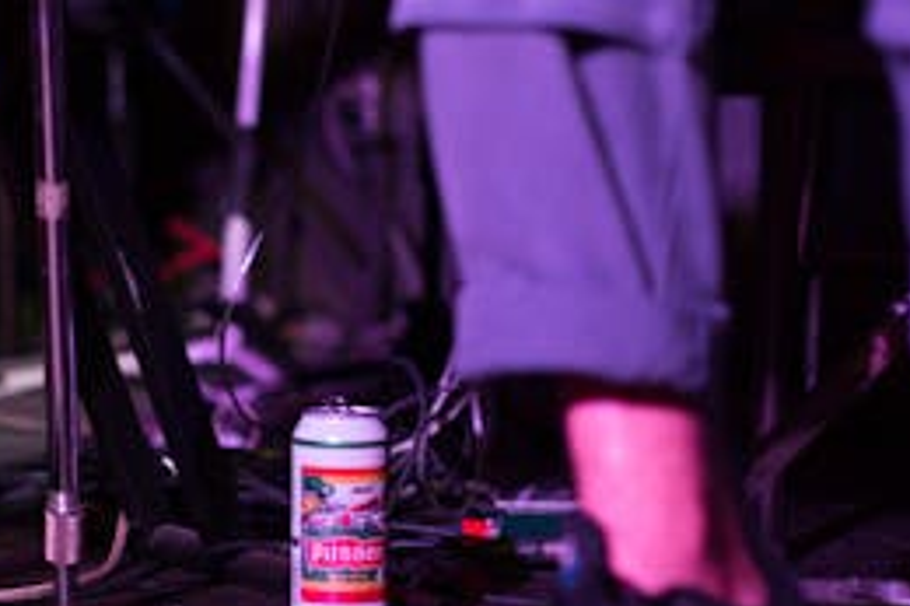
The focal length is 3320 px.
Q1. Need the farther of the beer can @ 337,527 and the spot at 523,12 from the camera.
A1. beer can @ 337,527

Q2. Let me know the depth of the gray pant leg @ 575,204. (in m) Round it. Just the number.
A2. 1.8

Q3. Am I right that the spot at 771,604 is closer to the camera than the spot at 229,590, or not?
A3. Yes.

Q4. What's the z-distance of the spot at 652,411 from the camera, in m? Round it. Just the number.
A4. 1.9

